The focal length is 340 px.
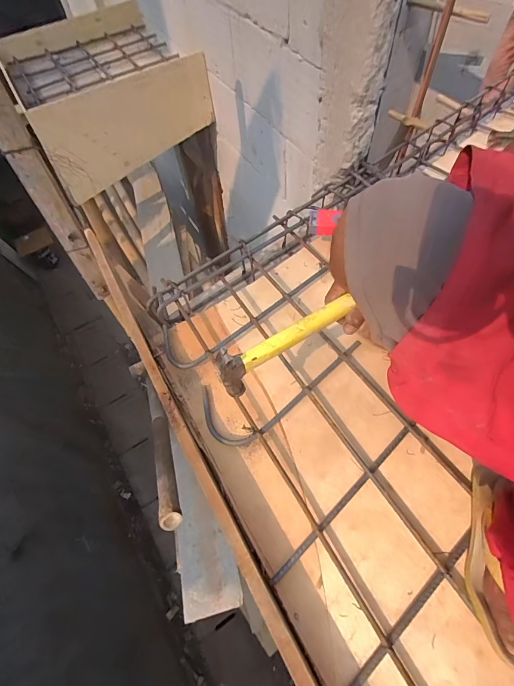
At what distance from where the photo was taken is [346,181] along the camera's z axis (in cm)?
89.1

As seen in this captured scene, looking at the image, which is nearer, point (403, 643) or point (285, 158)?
point (403, 643)

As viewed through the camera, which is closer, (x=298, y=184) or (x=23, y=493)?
(x=298, y=184)

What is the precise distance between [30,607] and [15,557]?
24.7 centimetres

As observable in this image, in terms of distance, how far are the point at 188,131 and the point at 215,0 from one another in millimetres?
412

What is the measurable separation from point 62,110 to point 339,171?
0.93m

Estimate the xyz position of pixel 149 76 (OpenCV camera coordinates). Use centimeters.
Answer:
(-35.4, -87.8, 118.7)

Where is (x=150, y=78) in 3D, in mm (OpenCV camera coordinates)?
(-351, -874, 1190)

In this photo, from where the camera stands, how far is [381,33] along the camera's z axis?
0.64 metres

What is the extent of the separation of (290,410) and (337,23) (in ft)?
2.43

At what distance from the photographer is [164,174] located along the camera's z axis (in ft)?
8.14

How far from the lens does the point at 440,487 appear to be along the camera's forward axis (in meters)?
0.53

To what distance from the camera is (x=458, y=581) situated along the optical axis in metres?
0.45

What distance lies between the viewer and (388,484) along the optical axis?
53.0 cm

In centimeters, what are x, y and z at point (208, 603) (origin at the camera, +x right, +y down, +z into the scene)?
(-13.2, 72.0, 90.5)

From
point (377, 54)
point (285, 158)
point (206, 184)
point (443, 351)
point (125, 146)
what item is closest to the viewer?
point (443, 351)

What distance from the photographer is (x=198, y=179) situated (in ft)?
6.71

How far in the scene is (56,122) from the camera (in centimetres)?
118.0

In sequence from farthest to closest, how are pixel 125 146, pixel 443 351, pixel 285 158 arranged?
pixel 125 146, pixel 285 158, pixel 443 351

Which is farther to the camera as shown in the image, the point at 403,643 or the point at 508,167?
the point at 403,643

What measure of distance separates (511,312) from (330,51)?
2.475 feet

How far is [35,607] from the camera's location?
5.433ft

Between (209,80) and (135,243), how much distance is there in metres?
0.93
